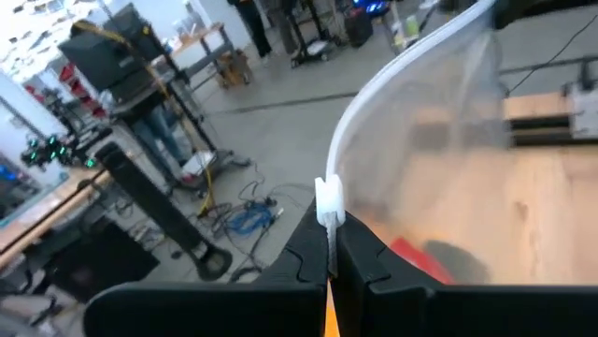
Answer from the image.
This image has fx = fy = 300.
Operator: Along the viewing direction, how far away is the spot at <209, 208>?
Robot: ~262.7 cm
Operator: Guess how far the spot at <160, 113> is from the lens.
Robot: ~274.5 cm
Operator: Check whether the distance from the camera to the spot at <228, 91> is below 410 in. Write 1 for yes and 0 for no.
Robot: 1
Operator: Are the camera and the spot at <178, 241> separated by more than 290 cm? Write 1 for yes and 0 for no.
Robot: 0
